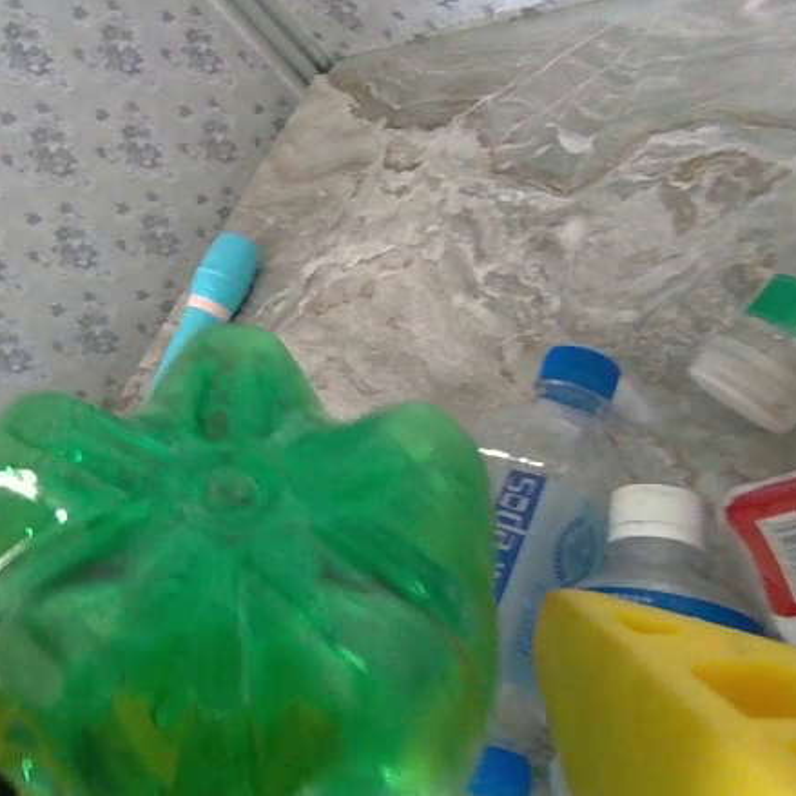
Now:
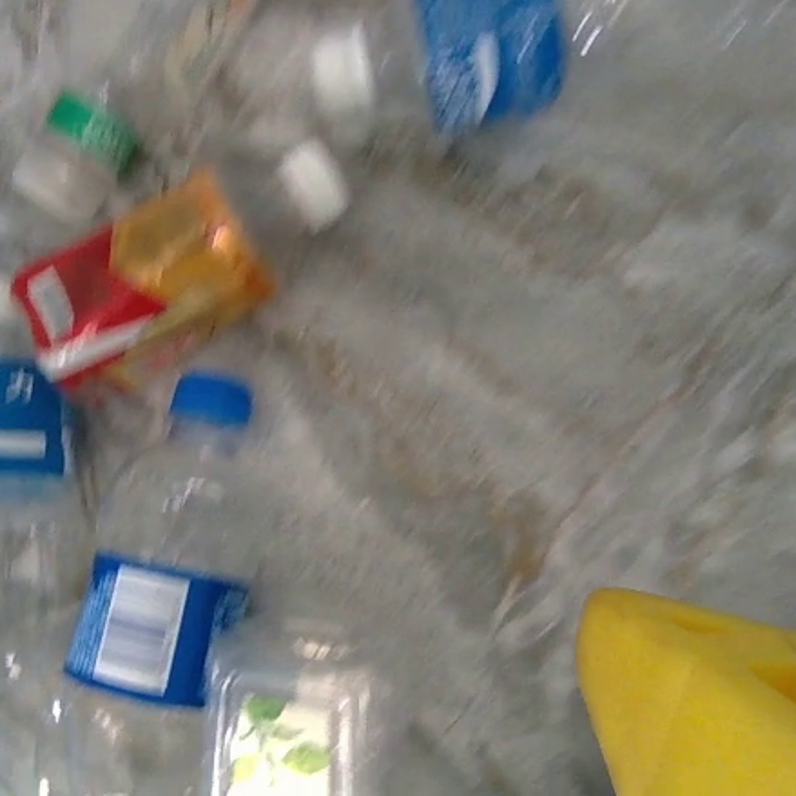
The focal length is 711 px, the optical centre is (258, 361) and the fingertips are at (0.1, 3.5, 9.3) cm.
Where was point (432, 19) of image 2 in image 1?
out of view
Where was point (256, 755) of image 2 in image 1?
out of view
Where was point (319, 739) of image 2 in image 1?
out of view
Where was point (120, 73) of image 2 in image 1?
out of view
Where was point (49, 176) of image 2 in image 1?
[744, 375]
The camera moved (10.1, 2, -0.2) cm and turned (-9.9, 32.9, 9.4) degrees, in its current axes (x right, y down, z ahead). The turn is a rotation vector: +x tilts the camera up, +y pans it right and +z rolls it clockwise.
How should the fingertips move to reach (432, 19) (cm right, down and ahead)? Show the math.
In image 1: out of view, so can't triangulate
Estimated depth ≈ 24.7 cm
Right of the camera = (x - centre x) · depth / focal length = (432 - 258) · 24.7 / 711 = 6.0 cm
Down from the camera = (y - centre y) · depth / focal length = (19 - 361) · 24.7 / 711 = -11.9 cm
From the fingertips = (right, down, depth) - fingertips = (6.0, -11.9, 24.7) - (0.1, 3.5, 9.3) = (5.9, -15.4, 15.4) cm
If I closed now, would that point be between the fingertips? no
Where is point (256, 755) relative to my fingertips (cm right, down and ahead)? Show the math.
In image 1: out of view, so can't triangulate
Estimated depth ≈ 19.5 cm
Right of the camera = (x - centre x) · depth / focal length = (256 - 258) · 19.5 / 711 = -0.1 cm
Down from the camera = (y - centre y) · depth / focal length = (755 - 361) · 19.5 / 711 = 10.8 cm
From the fingertips = (right, down, depth) - fingertips = (-0.1, 10.8, 19.5) - (0.1, 3.5, 9.3) = (-0.2, 7.3, 10.2) cm
If I closed now, would that point be between the fingertips? no
